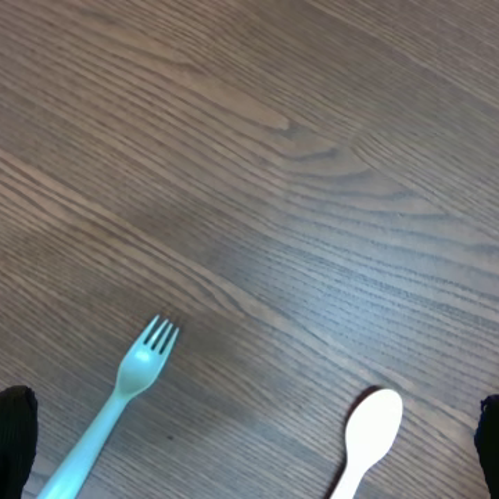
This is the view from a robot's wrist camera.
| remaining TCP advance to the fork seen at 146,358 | 7 inches |
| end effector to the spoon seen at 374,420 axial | 6 inches |
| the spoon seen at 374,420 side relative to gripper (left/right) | right |
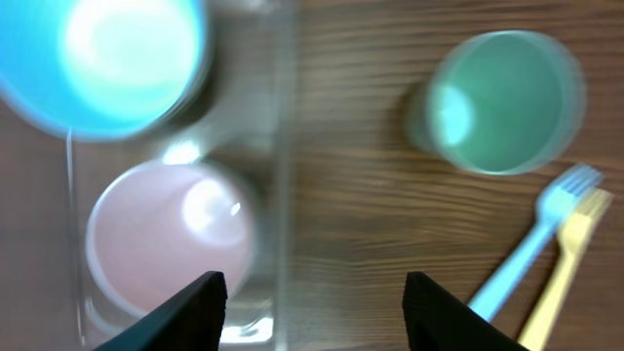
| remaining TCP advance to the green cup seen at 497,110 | 6 inches |
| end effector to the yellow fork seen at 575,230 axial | 6 inches |
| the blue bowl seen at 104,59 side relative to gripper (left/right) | left |
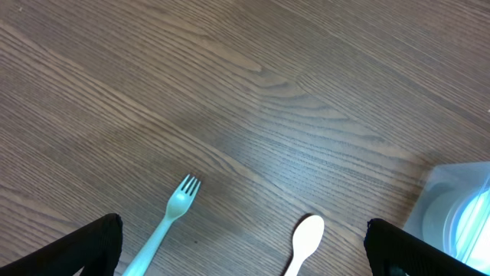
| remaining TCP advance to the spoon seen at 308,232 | 6 inches |
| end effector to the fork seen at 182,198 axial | 6 inches |
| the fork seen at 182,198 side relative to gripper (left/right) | left |
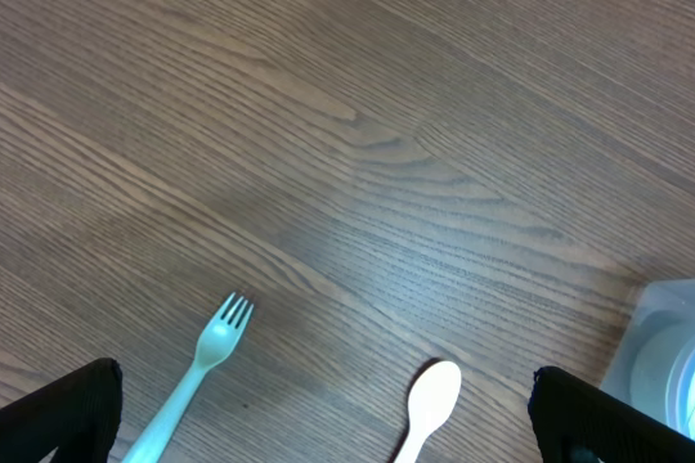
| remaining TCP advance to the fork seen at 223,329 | 7 inches |
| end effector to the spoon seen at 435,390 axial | 6 inches |
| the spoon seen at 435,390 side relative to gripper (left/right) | right |
